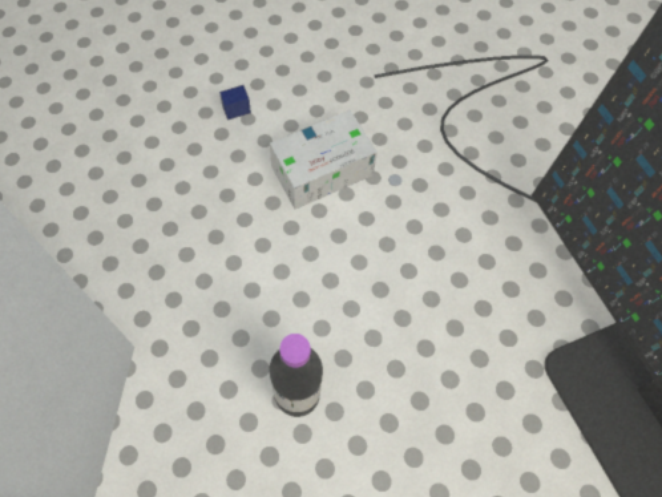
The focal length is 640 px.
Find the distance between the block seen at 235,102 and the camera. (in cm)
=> 97.5 cm
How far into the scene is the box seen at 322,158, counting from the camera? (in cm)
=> 90.6 cm
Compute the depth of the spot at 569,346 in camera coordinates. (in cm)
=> 87.4 cm
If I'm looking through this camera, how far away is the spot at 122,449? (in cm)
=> 80.3 cm
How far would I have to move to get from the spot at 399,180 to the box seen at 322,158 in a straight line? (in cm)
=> 13.5 cm
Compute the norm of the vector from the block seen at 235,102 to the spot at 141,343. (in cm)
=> 39.0 cm
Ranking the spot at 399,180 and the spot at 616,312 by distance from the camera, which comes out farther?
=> the spot at 399,180
